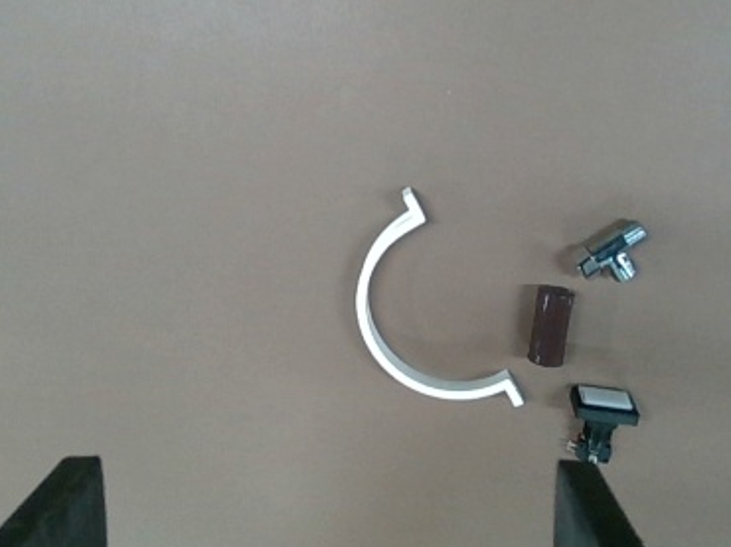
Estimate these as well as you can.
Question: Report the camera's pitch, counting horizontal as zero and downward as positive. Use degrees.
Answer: 75°.

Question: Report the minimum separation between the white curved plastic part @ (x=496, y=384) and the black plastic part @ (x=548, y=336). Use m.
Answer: 0.019m.

